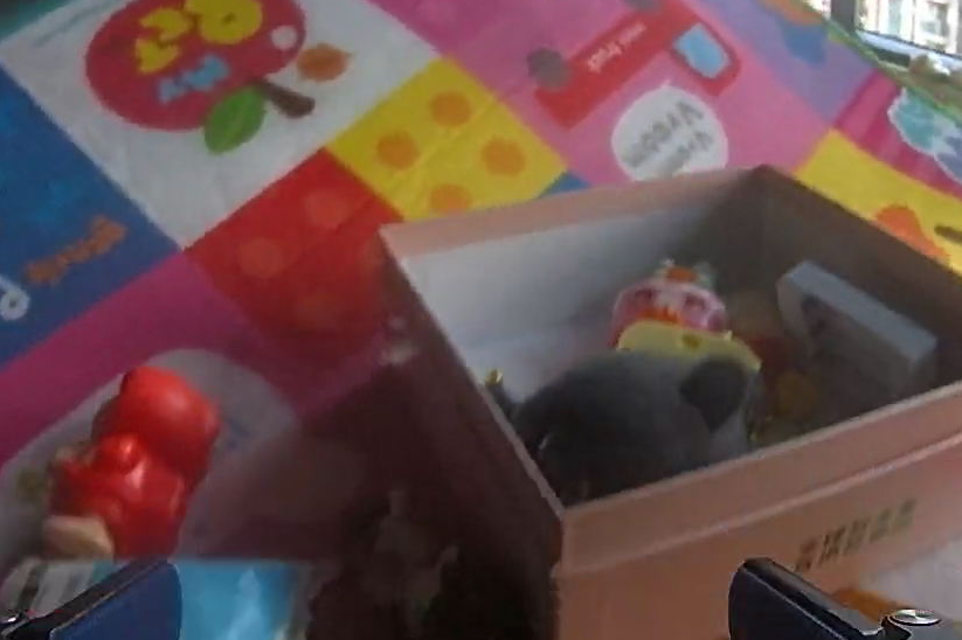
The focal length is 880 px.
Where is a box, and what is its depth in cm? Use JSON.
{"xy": [625, 575], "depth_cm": 21.4}
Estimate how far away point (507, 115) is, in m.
0.484
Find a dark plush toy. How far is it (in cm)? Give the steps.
Pixel: (625, 422)
Edges: (527, 450), (751, 380)
Apparent size = √((751 − 527)² + (450 − 380)²) = 235 px
True size ≈ 6.6 cm
Depth = focal length × true size / apparent size = 880 × 6.6 / 235 = 24.7 cm
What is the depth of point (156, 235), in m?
0.410
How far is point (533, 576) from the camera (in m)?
0.226
